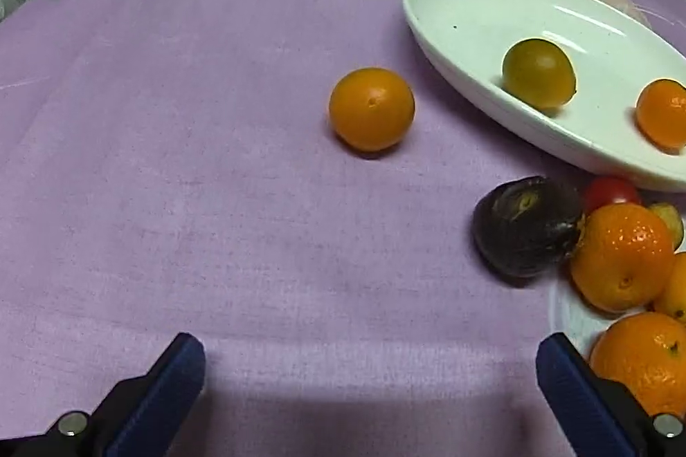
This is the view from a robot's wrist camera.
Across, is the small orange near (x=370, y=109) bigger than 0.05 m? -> no
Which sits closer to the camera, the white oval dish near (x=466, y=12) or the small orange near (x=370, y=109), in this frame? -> small orange
